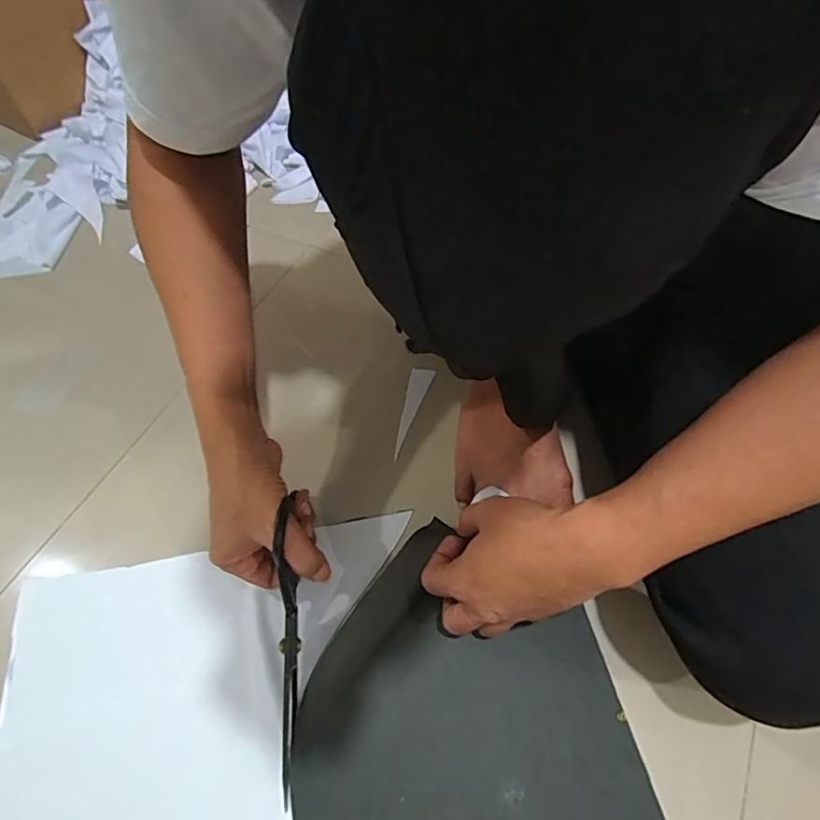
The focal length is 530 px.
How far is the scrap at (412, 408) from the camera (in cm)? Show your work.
Opposite edges: (433, 370), (393, 459)
True size ≈ 10.4 cm
Size in pixels = √((433 − 393)² + (459 − 370)²) = 98 px
Depth = focal length × true size ÷ size in pixels = 530 × 10.4 ÷ 98 = 56.2 cm
